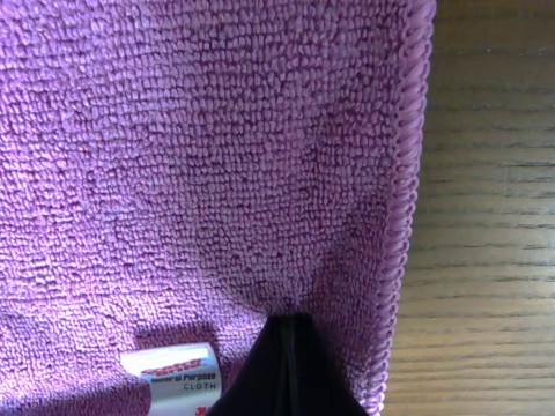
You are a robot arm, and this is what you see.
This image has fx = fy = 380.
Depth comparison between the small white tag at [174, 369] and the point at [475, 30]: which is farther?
small white tag at [174, 369]

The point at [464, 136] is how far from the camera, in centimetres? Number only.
7

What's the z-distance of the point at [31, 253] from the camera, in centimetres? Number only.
8

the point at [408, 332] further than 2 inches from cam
Yes

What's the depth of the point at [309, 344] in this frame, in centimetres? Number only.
8

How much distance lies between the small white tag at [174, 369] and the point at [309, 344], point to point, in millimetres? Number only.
39

